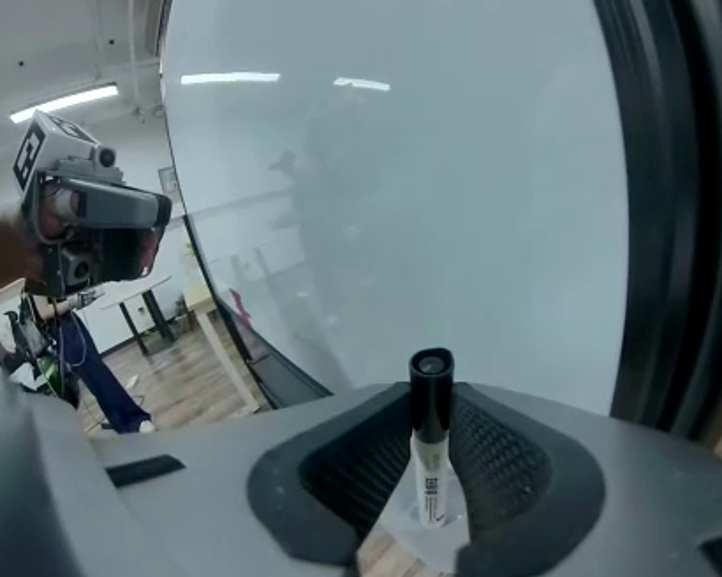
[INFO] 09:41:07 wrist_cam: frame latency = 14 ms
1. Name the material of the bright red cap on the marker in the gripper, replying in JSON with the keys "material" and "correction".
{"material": null, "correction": "The marker's cap is black, not bright red, and it looks like plastic."}
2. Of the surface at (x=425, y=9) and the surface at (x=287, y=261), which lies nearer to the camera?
Closer: the surface at (x=425, y=9)
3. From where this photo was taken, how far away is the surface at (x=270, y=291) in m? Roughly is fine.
The camera is 0.33 metres from the surface at (x=270, y=291).
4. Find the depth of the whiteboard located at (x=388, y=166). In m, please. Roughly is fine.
Looks like 0.11 metres.
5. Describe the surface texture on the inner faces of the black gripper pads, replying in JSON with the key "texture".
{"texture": "small raised bumps in a grid-like pattern"}
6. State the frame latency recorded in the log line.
14 ms
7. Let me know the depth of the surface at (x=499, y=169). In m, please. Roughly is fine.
Estimated at 0.07 metres.
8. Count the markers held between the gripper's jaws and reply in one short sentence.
There is one marker held in the gripper.
